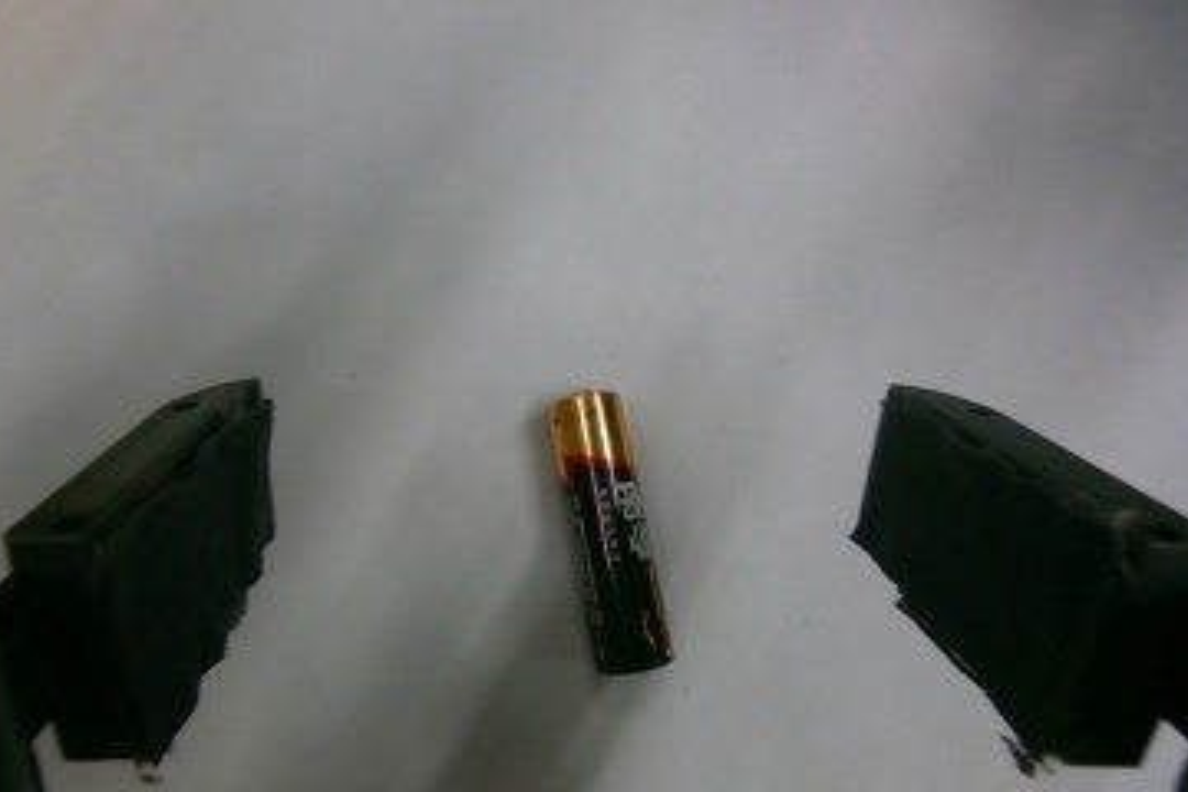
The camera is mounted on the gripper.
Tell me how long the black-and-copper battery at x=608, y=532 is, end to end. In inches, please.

Best guess, 1.9 in.

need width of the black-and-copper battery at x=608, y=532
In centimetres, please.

That'd be about 1.3 cm.

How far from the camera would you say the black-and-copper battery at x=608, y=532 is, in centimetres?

About 12.2 cm.

